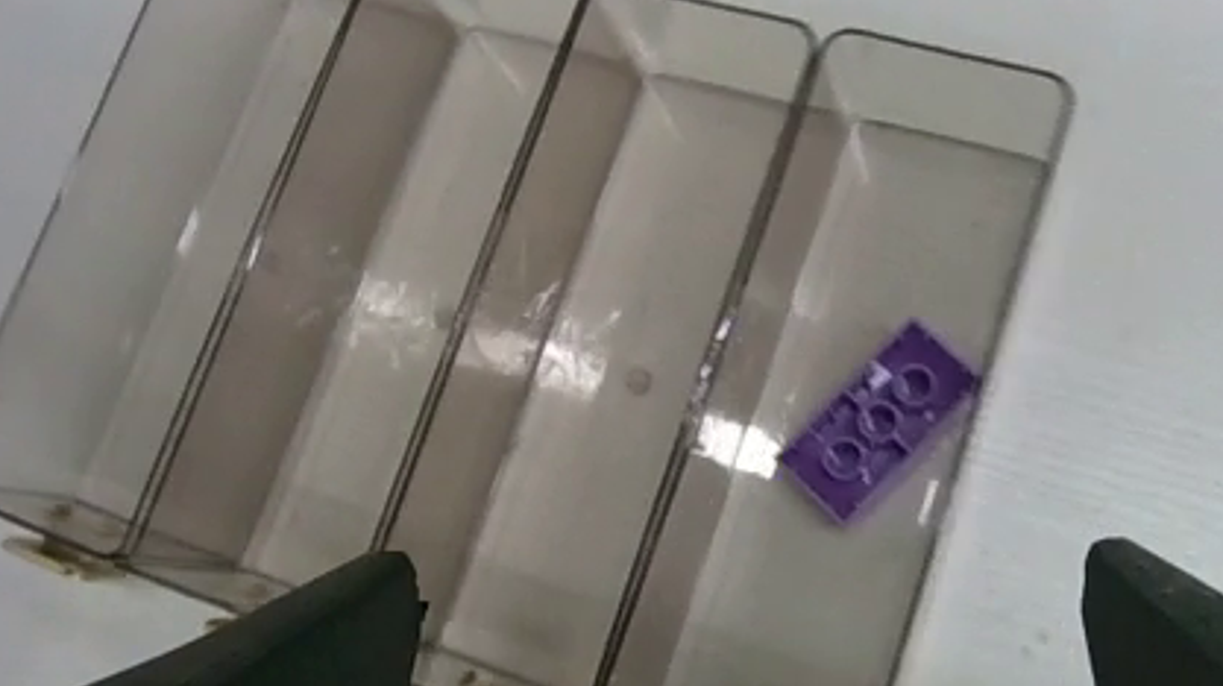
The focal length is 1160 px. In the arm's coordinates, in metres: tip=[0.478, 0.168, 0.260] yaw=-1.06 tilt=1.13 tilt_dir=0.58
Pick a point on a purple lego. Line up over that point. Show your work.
Purple lego: pixel (878, 423)
Spot straight below the gripper: (885, 654)
Gap right in the image: about 0.002 m
Gap up in the image: about 0.070 m
Image right, in the arm's axes = (cos(yaw), sin(yaw)) = (cos(-1.06), sin(-1.06)) = (0.489, -0.872)
Image up, in the arm's axes = (-sin(yaw), cos(yaw)) = (0.872, 0.489)
Move = gap right * image right + gap up * image up = 0.002 * (0.489, -0.872) + 0.070 * (0.872, 0.489) = (0.062, 0.032) m
Target = tip + move = (0.478, 0.168) + (0.062, 0.032) = (0.540, 0.200) m
Distance to move = sqrt(0.062^2 + 0.032^2) = 0.070 m
Lined up already (within 0.02 m)? 0.070 >= 0.02, so no
